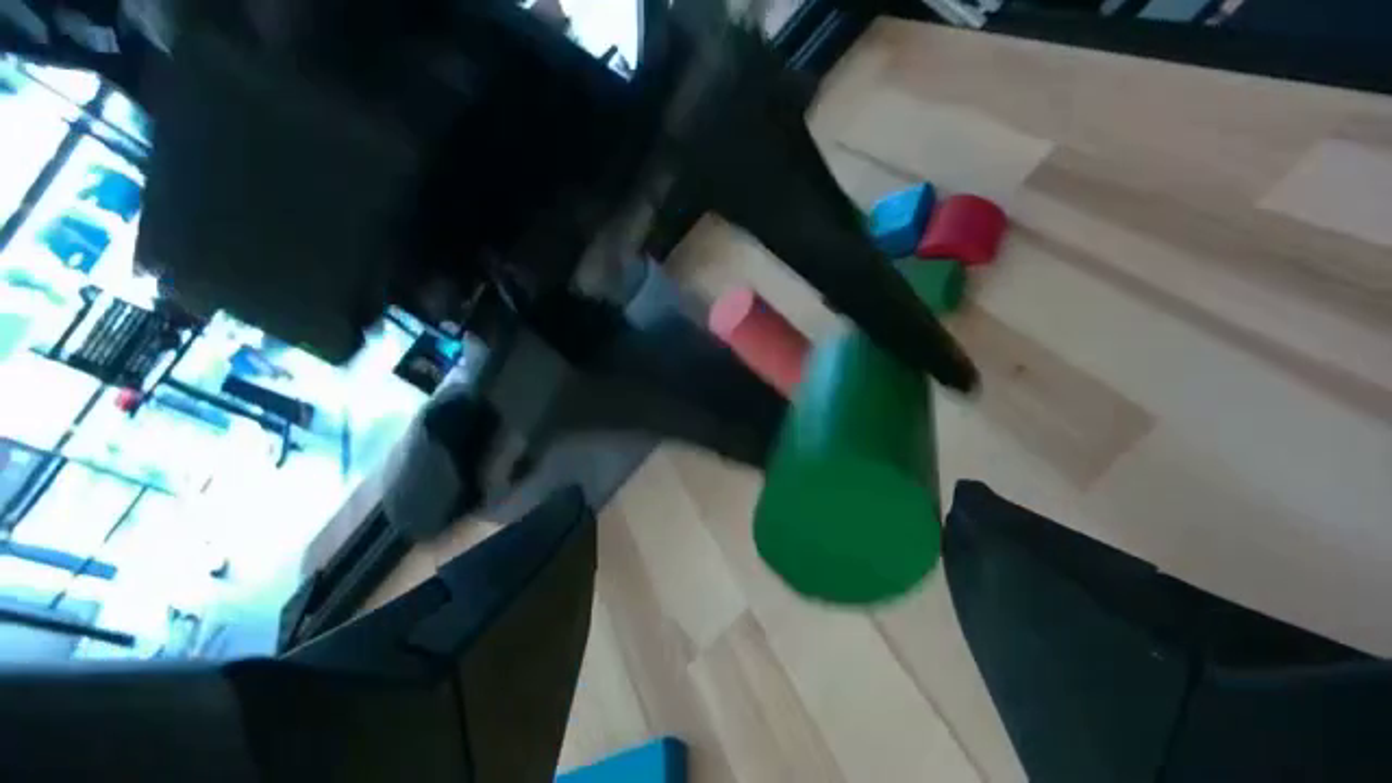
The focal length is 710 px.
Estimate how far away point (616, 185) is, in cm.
15.1
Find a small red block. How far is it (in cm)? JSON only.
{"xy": [964, 231], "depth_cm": 33.9}
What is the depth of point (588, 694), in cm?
38.1
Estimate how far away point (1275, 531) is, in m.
0.213
